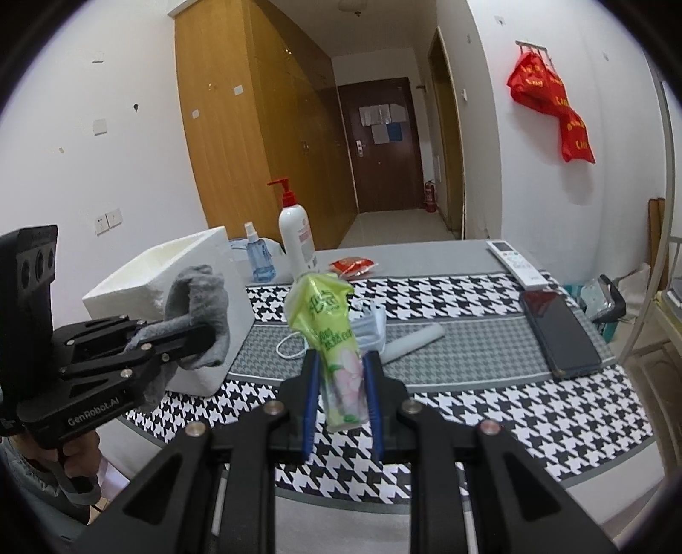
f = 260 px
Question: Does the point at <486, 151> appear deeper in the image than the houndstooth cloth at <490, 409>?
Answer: Yes

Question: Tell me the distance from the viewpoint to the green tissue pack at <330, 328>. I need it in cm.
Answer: Depth: 11.5 centimetres.

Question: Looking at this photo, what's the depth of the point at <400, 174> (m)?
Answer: Close to 3.497 metres.

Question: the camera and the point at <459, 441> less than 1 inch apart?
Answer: No

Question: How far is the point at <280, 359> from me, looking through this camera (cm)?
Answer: I'd estimate 32.0 centimetres.

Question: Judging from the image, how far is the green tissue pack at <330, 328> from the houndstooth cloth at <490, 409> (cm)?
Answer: Around 19.6 centimetres, point to point.

